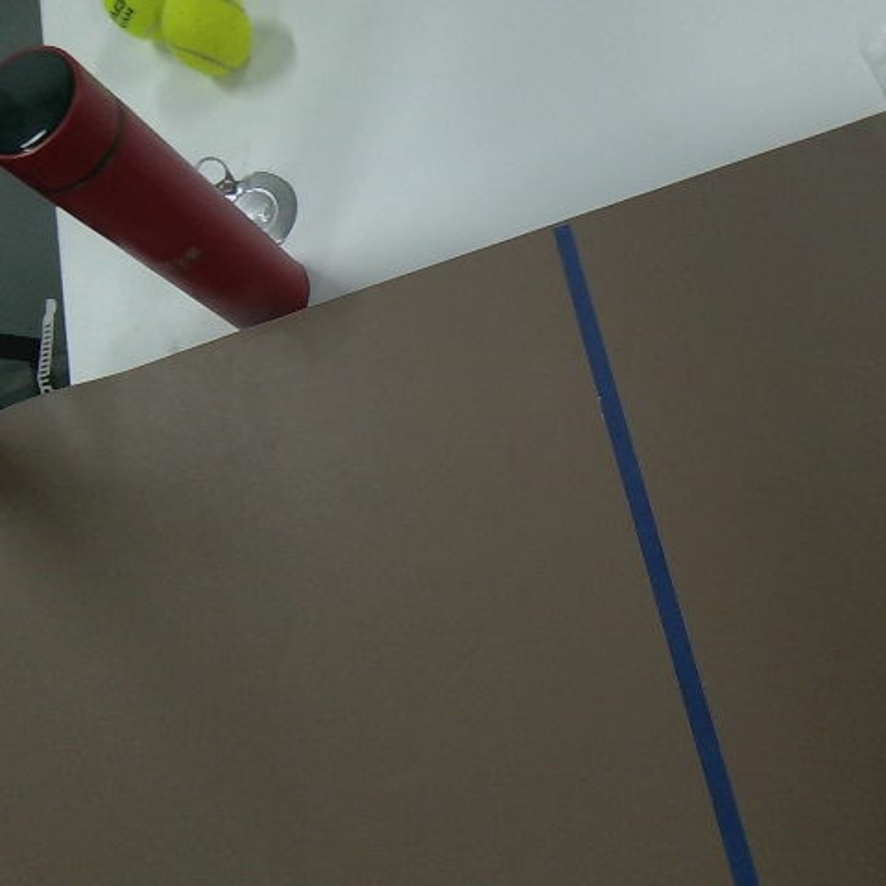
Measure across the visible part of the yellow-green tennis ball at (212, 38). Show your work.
Physical span ≈ 6.3 cm
Edge pixels: (161, 38), (251, 38)
Apparent span = 251 − 161 = 90 px
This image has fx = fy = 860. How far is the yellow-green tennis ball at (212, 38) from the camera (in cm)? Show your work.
Distance from the camera = focal length × physical span ÷ apparent span = 860 × 6.3 ÷ 90 = 60.2 cm
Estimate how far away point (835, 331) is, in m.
0.419
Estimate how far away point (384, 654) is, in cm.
42.5
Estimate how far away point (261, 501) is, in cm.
46.0
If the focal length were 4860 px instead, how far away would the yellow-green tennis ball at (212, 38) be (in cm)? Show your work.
Distance from the camera = focal length × physical span ÷ apparent span = 4860 × 6.3 ÷ 90 = 340.2 cm
